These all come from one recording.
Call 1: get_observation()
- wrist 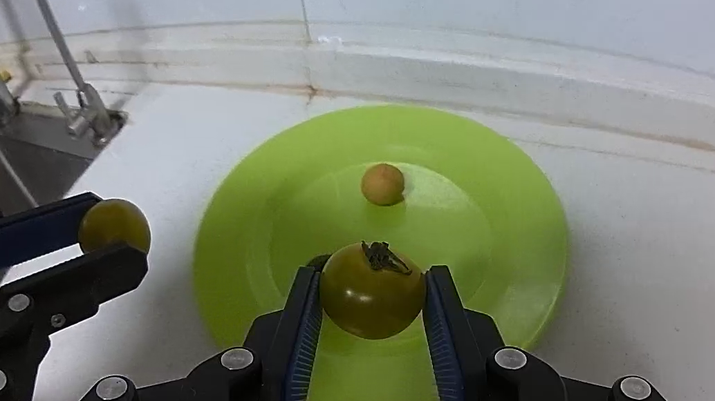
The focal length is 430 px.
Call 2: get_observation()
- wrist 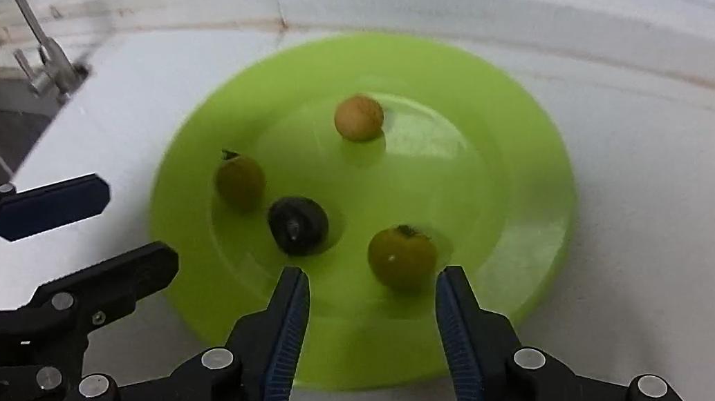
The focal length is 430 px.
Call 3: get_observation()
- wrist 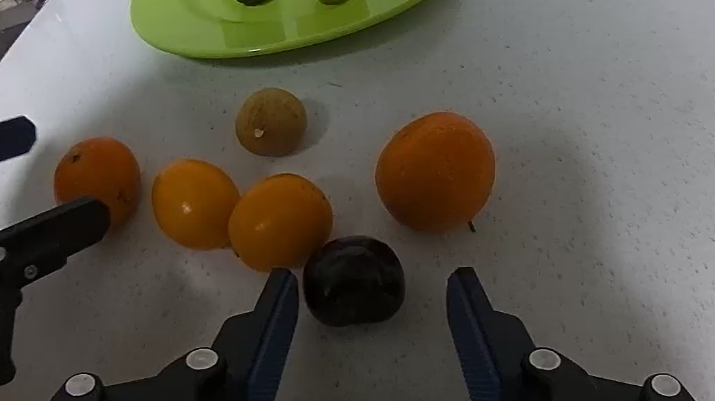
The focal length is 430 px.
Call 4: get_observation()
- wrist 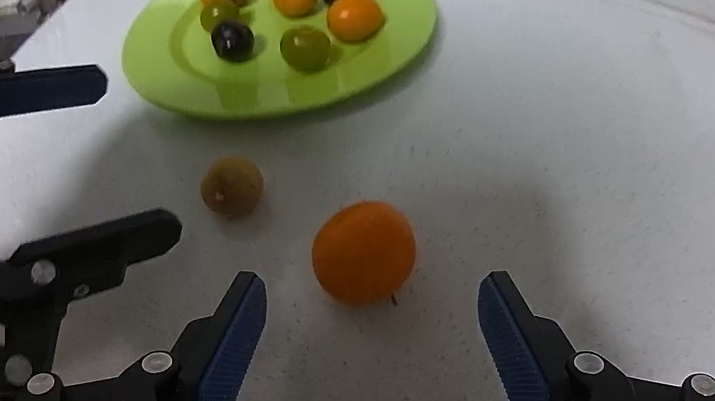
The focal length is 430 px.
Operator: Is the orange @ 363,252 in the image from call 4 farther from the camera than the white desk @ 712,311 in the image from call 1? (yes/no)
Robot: no
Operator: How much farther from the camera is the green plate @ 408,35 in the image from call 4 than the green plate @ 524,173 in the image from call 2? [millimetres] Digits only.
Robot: 49
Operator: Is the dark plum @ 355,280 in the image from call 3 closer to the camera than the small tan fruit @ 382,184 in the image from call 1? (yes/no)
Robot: yes
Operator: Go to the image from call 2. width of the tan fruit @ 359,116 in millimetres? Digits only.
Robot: 28
